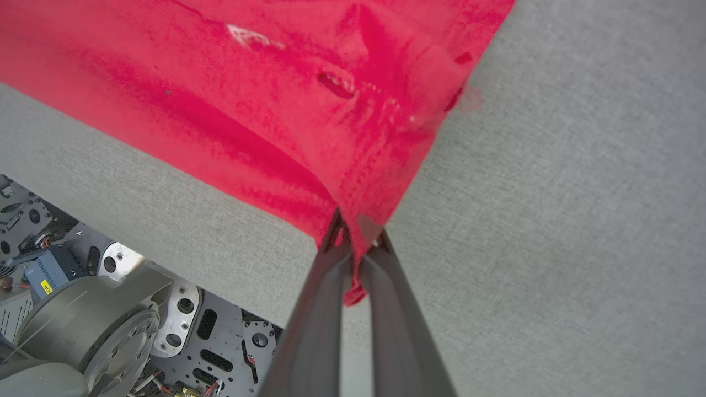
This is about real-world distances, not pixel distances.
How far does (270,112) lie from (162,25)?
72 millimetres

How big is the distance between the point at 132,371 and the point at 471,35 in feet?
2.054

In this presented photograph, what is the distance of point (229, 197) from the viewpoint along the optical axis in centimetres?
16.1

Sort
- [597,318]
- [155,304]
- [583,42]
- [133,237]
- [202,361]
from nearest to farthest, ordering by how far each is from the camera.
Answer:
[583,42] < [597,318] < [133,237] < [155,304] < [202,361]

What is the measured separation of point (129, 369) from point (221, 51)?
52.8 centimetres

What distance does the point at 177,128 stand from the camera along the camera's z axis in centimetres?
14.9

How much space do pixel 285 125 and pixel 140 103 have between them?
0.087 meters

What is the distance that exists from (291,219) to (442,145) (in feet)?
0.291

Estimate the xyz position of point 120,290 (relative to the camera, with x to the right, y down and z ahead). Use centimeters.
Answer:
(-34.6, 14.3, 39.6)

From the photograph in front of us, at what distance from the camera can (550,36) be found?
4.79 inches

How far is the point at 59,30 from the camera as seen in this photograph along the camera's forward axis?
0.144m

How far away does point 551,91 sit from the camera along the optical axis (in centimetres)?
12.7

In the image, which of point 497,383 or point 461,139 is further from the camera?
point 497,383

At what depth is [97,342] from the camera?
1.046 feet

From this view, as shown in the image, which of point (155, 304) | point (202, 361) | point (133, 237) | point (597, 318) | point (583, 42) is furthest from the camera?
point (202, 361)

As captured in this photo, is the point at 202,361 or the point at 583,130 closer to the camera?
the point at 583,130

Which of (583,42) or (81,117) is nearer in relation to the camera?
(583,42)

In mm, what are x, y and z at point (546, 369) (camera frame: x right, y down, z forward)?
(123, 110, 164)

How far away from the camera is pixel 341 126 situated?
0.133 meters

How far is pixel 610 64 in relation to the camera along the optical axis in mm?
122

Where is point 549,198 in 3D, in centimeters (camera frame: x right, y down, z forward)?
(10.2, 0.2, 13.8)

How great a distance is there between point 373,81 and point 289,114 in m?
0.046

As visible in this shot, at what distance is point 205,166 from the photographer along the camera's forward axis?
15.0 cm
